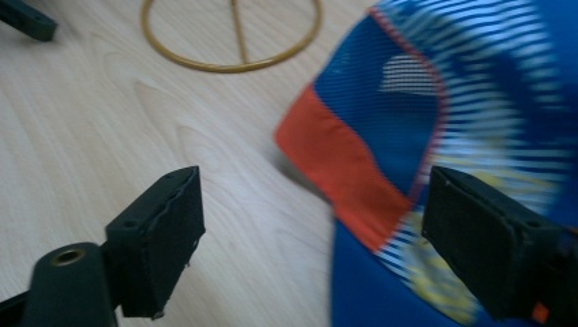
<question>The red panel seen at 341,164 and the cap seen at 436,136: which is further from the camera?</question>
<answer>the red panel</answer>
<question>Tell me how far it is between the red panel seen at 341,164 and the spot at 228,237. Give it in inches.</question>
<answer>2.9in</answer>
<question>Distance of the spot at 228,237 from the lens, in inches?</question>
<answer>6.5in</answer>
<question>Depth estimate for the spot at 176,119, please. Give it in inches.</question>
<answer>8.0in</answer>
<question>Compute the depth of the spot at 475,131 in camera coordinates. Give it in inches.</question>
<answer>4.5in</answer>
